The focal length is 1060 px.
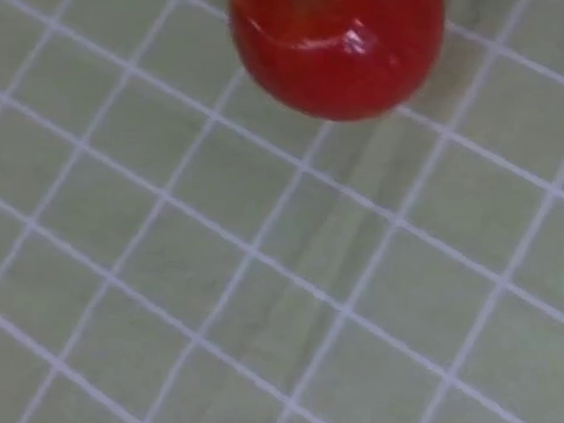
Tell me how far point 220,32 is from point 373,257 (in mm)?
129

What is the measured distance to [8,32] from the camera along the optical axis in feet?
1.71

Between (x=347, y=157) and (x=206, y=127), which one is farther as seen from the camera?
(x=206, y=127)

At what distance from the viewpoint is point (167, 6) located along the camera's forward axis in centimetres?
48.8

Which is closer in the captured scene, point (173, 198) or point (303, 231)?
point (303, 231)

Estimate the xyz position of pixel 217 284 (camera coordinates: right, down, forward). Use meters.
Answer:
(-0.025, 0.029, 0.436)

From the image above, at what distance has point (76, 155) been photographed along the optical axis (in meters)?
0.48

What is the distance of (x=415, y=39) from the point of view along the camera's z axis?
379 millimetres

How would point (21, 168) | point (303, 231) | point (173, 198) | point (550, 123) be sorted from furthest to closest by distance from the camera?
1. point (21, 168)
2. point (173, 198)
3. point (303, 231)
4. point (550, 123)

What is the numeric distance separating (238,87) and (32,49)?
0.11 meters

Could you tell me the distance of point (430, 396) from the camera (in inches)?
15.21

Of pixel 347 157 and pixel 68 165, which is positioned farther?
pixel 68 165

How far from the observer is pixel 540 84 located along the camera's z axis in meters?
0.40

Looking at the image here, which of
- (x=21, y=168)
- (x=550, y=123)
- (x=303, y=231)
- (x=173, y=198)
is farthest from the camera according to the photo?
(x=21, y=168)

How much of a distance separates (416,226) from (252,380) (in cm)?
8.7

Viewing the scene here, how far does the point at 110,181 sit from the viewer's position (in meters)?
0.47

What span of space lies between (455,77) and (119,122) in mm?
153

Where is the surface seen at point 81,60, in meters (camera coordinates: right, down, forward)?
(-0.089, -0.069, 0.499)

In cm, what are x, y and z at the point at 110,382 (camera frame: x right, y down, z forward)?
(-6.8, 6.9, 44.4)

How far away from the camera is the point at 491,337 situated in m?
0.38

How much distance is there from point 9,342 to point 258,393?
0.12 meters

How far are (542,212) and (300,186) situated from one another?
0.331ft

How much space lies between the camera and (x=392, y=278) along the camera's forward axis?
1.330 feet
